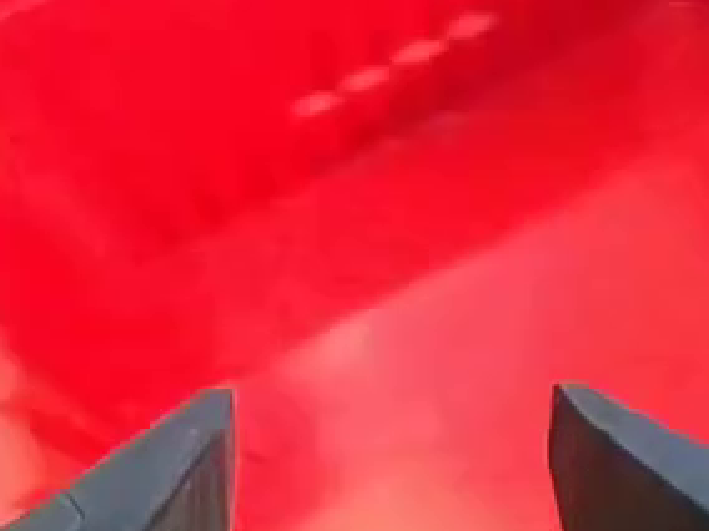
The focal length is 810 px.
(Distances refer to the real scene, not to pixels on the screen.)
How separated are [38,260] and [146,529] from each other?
30.4 centimetres

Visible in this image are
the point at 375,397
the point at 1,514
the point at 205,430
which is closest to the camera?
the point at 205,430

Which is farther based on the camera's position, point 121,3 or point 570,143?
point 570,143

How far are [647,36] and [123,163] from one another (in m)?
0.32

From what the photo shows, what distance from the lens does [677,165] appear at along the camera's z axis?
0.45 m

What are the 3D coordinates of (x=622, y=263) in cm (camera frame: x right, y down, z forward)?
(13.9, -0.1, 42.8)

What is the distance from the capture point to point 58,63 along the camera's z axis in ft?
1.13

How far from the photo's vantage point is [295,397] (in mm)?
423

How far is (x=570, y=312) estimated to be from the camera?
0.42m

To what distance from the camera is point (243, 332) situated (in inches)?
17.53

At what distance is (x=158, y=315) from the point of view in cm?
45.4

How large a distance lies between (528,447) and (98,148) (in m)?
0.25

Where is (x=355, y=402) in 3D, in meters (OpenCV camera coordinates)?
(0.000, 0.070, 0.416)

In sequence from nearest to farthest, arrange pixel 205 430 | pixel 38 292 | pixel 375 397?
pixel 205 430 < pixel 38 292 < pixel 375 397

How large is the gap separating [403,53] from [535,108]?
0.314 feet

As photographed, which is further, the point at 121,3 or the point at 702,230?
the point at 702,230

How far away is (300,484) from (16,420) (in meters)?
0.19

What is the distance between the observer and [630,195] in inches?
17.63

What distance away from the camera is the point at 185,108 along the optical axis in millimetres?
395

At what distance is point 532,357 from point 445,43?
174 mm

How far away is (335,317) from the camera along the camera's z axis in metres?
0.44

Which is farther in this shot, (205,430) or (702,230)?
(702,230)

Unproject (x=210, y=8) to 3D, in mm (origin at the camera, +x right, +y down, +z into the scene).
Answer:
(-64, -113, 360)
